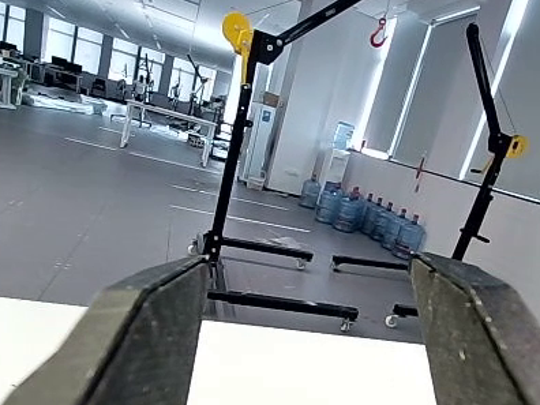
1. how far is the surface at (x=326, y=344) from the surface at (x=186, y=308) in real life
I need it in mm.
Looks like 404 mm.
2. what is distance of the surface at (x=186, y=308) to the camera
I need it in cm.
It's about 8.6 cm away.
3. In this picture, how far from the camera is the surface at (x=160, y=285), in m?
It's about 0.076 m away.
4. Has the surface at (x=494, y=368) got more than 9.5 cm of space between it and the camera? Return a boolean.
False
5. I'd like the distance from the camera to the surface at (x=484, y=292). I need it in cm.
Depth: 6.7 cm.
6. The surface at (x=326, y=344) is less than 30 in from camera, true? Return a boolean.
True
